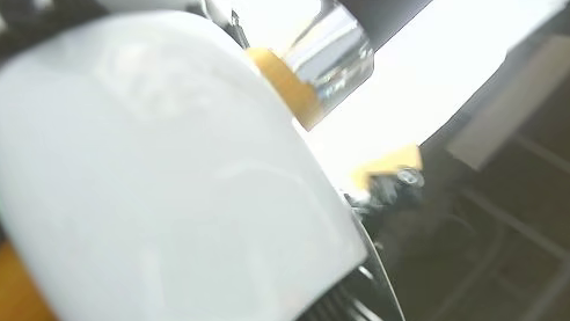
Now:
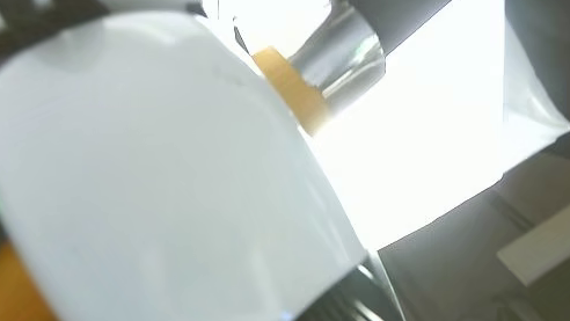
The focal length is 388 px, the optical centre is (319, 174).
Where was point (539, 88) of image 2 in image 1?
out of view
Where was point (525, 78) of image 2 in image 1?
out of view
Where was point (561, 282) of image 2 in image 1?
[501, 159]
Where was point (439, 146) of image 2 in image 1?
[460, 26]
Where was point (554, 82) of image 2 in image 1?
out of view
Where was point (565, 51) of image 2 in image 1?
out of view
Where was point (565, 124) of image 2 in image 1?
out of view
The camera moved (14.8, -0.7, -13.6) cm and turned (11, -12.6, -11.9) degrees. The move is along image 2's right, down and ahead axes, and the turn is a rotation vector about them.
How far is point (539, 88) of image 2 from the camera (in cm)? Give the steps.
Same point in image 1: out of view, so can't triangulate
Depth by eye ≈ 64.2 cm
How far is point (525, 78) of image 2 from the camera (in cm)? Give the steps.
Same point in image 1: out of view, so can't triangulate
Depth by eye ≈ 62.5 cm
